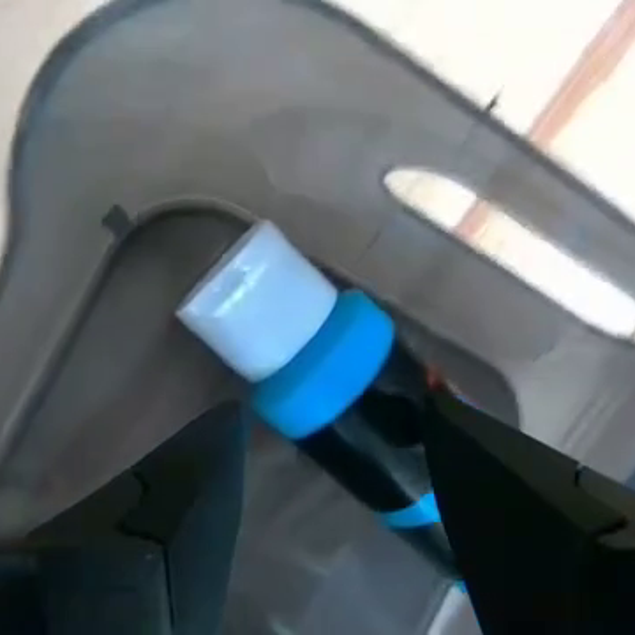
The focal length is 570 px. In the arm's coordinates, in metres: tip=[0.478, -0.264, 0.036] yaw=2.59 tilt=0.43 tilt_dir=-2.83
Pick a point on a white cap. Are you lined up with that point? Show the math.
White cap: at (283, 327)
Where the gripper would land: (339, 411)
Gap right in the picture: about -0.010 m
Gap up in the picture: about 0.017 m
Picture right, in the arm's axes = (cos(yaw), sin(yaw)) = (cos(2.59), sin(2.59)) = (-0.852, 0.524)
Picture up, in the arm's axes = (-sin(yaw), cos(yaw)) = (-0.524, -0.852)
Move = gap right * picture right + gap up * picture up = -0.010 * (-0.852, 0.524) + 0.017 * (-0.524, -0.852) = (0.000, -0.020) m
Goal = tip + move = (0.478, -0.264) + (0.000, -0.020) = (0.478, -0.284) m
Length of the move = sqrt(0.000^2 + (-0.020)^2) = 0.02000 m
Lined up (within 0.02 m)? 0.02000 >= 0.02, so no
